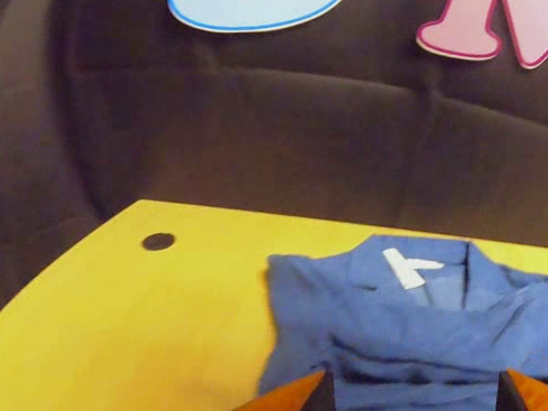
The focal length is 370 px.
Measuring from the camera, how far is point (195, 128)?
22.35 inches

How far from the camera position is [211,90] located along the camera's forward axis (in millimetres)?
525

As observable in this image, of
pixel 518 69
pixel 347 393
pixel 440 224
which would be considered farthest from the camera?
pixel 440 224

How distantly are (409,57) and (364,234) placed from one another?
309mm

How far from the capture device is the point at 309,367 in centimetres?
26.1

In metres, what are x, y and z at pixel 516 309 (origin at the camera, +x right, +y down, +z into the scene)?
(0.244, 0.122, 0.291)

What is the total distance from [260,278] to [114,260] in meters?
0.243

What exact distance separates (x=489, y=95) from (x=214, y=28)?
40.6cm

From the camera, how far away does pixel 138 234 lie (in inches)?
22.78

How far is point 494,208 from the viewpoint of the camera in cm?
49.3

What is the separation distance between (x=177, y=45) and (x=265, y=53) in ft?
0.473

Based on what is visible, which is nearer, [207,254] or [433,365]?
[433,365]

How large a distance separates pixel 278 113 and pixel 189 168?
19.2 cm

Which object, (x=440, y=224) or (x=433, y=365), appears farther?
(x=440, y=224)

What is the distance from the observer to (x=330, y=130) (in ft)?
1.712

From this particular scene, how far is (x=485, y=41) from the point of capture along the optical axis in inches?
14.68

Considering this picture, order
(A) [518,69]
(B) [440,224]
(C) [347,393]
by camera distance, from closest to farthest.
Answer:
(C) [347,393]
(A) [518,69]
(B) [440,224]

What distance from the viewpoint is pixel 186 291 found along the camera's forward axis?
423 millimetres

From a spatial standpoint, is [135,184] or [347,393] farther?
[135,184]

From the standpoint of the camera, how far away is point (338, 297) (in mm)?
340

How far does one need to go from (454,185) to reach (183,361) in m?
0.468

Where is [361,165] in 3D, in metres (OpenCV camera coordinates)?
(0.132, -0.072, 0.541)

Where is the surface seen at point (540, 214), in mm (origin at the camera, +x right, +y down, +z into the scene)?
(425, 5, 462)
